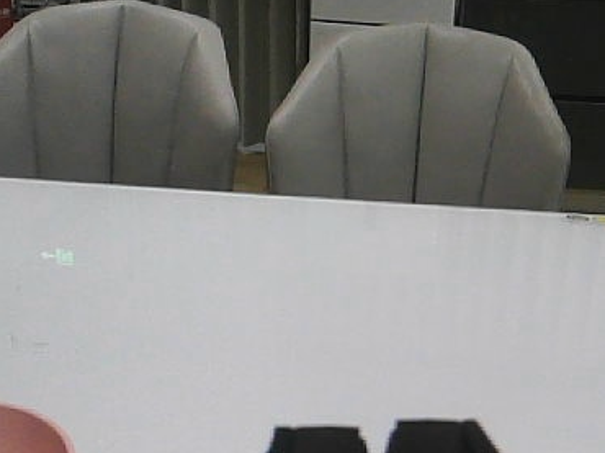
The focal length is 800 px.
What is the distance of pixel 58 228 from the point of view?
0.805 meters

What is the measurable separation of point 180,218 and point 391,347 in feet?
1.112

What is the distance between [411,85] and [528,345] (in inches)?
31.46

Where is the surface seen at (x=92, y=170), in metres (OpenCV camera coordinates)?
(-0.359, -0.094, 1.421)

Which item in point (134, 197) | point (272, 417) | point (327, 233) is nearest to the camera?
point (272, 417)

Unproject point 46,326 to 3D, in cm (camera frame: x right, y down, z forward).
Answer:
(-18.5, 7.3, 59.9)

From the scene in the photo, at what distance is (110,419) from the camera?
483 millimetres

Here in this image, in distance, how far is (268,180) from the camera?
126.0 centimetres

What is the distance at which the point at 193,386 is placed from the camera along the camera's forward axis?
520 millimetres

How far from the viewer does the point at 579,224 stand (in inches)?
33.34

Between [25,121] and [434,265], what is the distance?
0.895 meters

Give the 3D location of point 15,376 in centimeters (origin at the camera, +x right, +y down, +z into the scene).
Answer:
(-18.3, 9.7, 52.9)

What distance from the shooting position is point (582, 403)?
50.6 centimetres

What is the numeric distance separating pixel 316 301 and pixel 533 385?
0.193 meters

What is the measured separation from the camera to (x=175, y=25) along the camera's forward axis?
139.0 cm

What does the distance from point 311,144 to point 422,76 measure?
224 mm

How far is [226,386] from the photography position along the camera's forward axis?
1.708ft

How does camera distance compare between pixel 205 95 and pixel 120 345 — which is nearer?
pixel 120 345

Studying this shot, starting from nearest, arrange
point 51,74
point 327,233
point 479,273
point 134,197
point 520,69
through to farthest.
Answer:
1. point 479,273
2. point 327,233
3. point 134,197
4. point 520,69
5. point 51,74

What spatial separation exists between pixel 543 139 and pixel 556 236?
40.4cm

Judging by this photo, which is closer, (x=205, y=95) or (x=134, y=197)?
(x=134, y=197)

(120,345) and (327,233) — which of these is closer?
(120,345)

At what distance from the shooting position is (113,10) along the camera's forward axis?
1.415 meters
